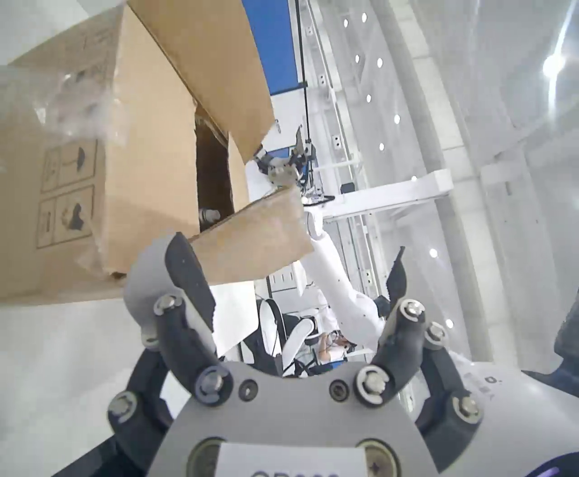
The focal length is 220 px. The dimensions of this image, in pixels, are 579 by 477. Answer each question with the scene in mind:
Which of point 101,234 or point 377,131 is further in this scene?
point 377,131

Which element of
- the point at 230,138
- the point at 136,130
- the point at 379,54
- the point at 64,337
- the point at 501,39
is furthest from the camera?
the point at 379,54

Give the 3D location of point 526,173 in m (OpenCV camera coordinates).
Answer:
(5.946, -1.669, 5.065)

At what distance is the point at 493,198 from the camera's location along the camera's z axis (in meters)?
6.209

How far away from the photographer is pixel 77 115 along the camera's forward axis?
0.451ft

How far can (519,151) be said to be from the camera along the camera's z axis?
204.27 inches

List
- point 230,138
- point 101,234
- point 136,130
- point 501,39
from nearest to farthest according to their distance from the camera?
1. point 101,234
2. point 136,130
3. point 230,138
4. point 501,39

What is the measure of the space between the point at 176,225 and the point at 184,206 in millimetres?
27

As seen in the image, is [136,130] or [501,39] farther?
[501,39]

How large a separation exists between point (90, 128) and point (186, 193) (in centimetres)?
9.1

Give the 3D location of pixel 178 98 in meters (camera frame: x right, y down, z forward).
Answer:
(-0.129, -0.156, 0.232)

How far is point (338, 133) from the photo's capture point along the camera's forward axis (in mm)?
8109

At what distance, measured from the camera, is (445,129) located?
259.67 inches

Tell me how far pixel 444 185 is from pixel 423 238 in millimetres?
2360

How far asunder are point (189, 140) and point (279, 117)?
3531mm

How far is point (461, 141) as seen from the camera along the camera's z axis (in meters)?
6.587

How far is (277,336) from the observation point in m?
2.041

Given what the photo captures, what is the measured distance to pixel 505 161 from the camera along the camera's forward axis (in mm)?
5621

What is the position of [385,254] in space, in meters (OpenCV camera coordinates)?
(3.711, 0.635, 8.812)

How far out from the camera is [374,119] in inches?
326.81

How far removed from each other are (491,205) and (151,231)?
343.81 inches

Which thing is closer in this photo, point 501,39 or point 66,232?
point 66,232
